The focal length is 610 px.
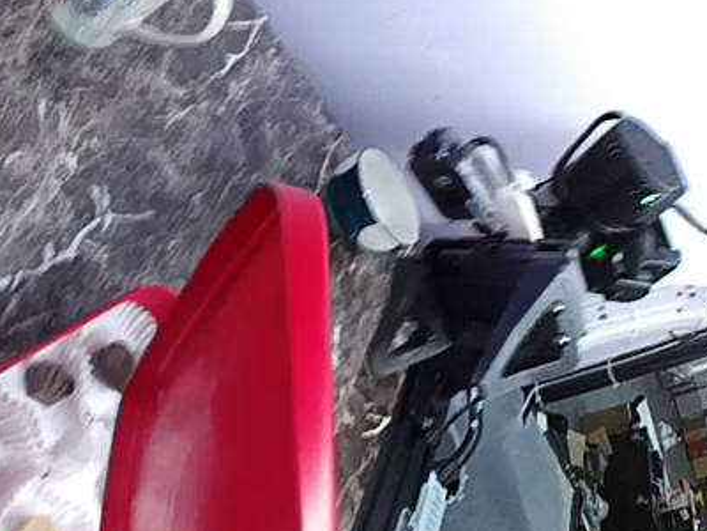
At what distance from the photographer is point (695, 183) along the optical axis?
729 mm

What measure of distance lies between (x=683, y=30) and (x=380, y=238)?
46.2 cm

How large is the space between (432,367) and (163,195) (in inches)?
15.08

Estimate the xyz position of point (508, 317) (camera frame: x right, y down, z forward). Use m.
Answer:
(0.079, 0.026, 0.301)

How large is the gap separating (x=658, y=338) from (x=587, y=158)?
1.083 feet

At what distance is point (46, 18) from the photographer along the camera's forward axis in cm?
40.2

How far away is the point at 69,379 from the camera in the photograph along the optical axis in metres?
0.31

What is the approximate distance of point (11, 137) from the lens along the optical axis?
0.35 metres

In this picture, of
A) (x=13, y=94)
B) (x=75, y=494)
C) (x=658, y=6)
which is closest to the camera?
(x=75, y=494)

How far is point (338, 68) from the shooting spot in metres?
0.78

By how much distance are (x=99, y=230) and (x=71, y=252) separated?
3.0 cm

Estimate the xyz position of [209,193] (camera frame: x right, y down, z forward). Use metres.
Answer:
(-0.120, -0.060, 0.496)

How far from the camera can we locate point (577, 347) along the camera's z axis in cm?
32.3

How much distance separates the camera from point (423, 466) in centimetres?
63.1

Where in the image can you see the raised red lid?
(225, 432)

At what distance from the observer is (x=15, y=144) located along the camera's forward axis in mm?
348

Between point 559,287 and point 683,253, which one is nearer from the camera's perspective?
point 559,287

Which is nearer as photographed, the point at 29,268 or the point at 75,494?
the point at 75,494
